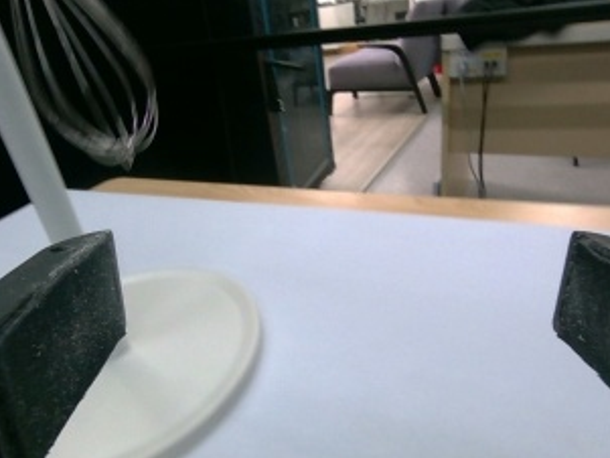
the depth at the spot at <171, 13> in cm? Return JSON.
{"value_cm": 132.6}

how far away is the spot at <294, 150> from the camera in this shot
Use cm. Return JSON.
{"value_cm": 186.5}

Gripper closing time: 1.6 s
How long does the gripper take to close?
The gripper takes 1.6 s to close.

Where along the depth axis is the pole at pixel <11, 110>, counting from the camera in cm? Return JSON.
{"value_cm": 22.5}

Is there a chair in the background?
Yes, a chair with dark legs is visible in the background.

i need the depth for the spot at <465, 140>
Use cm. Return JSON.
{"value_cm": 150.1}

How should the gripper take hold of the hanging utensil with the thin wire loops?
Grip it gently so the thin wires don't bend, and avoid knocking the white stand beside it.

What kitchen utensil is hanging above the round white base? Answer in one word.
Whisk

